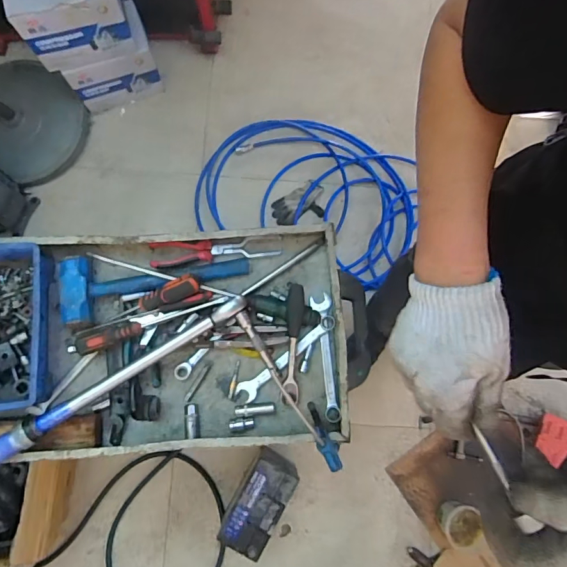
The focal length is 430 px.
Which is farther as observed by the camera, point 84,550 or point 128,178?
point 128,178

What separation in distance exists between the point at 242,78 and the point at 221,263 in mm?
1137

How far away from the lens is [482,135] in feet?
1.115

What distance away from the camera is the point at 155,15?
4.994 feet

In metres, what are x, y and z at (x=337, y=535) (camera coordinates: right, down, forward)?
(0.161, 0.752, 1.290)

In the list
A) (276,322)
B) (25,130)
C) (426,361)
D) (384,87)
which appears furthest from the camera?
(384,87)

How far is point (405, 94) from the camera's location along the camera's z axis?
1.598 metres

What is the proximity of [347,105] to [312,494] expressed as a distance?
1.346 m

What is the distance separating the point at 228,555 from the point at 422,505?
60.3cm

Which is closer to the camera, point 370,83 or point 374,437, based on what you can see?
point 374,437

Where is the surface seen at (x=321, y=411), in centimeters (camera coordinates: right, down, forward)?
(6.2, 20.9, 71.0)

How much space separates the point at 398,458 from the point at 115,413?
987 millimetres

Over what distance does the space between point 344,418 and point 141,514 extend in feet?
3.137

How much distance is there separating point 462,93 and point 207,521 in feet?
4.471

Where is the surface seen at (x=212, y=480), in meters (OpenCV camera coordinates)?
(-0.217, 0.605, 1.331)

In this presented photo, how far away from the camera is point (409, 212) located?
148.7 centimetres

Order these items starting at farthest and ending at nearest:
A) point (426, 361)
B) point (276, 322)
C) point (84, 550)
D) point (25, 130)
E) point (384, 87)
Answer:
point (384, 87), point (25, 130), point (84, 550), point (276, 322), point (426, 361)

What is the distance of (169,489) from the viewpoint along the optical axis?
1.321m

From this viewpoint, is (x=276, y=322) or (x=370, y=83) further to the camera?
(x=370, y=83)

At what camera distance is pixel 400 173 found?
1.510m

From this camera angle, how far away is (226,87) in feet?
5.222

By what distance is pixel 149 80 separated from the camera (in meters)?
1.484

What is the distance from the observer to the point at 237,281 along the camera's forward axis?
74.0cm
